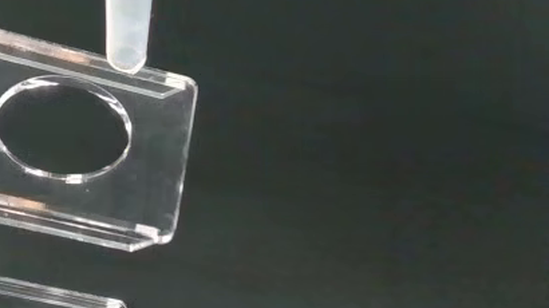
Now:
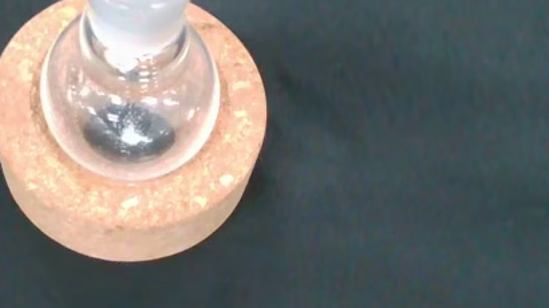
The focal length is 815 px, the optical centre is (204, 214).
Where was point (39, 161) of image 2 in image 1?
out of view
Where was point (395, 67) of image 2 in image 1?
out of view
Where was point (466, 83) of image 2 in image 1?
out of view
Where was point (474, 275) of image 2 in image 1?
out of view
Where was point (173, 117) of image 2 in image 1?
out of view
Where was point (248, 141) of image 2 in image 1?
out of view
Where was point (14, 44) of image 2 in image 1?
out of view
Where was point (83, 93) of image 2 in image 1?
out of view
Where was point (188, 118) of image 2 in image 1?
out of view
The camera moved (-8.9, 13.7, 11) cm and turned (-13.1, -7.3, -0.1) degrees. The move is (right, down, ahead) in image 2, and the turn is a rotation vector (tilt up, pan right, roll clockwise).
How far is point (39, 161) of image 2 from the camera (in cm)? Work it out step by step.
Match in image 1: out of view, so can't triangulate
Estimated depth ~ 22.1 cm
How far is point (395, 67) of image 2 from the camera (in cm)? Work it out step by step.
Match in image 1: out of view, so can't triangulate
Estimated depth ~ 28.3 cm
